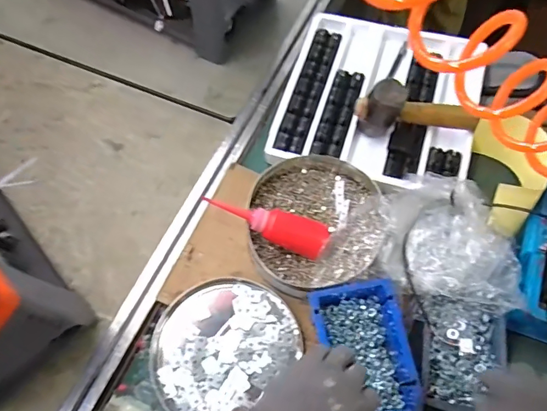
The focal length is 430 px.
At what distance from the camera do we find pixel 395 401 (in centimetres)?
49.0

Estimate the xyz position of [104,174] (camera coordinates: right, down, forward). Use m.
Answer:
(-0.272, -0.050, 0.690)

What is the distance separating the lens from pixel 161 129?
2.435ft

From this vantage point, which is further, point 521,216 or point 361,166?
point 361,166

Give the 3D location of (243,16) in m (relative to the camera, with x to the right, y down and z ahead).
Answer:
(-0.053, -0.329, 0.755)

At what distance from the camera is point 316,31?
29.74 inches

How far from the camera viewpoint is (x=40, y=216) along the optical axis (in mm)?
669

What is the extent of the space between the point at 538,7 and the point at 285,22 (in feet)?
3.57

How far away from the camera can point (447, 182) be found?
0.57 meters

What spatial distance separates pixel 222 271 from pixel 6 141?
1.518ft

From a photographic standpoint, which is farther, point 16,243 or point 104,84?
point 104,84

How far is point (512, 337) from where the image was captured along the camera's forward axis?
548mm

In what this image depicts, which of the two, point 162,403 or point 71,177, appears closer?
point 162,403

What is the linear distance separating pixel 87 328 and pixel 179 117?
0.38 metres

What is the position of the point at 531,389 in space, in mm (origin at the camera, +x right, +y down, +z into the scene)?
(250, 178, 402)

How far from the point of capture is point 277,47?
2.695ft

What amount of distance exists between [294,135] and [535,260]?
36.6cm

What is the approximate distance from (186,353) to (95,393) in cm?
13.6

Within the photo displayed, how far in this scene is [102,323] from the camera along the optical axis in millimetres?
593

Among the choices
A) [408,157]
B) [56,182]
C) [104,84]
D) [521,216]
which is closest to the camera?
[521,216]

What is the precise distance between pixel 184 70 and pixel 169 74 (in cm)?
2.8

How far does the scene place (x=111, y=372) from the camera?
0.57 m

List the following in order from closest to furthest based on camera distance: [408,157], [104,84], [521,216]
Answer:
[521,216] < [408,157] < [104,84]
